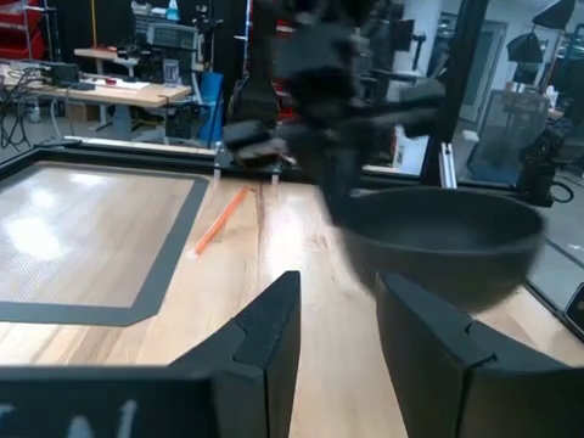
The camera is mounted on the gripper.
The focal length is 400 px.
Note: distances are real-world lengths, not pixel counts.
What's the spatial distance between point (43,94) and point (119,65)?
5.3 feet
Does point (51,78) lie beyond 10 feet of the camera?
no
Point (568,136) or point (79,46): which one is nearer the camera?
point (568,136)
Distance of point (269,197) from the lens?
2.2 feet
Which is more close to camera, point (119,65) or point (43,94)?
point (43,94)
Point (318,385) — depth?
1.0 feet
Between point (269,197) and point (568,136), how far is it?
2.0 feet
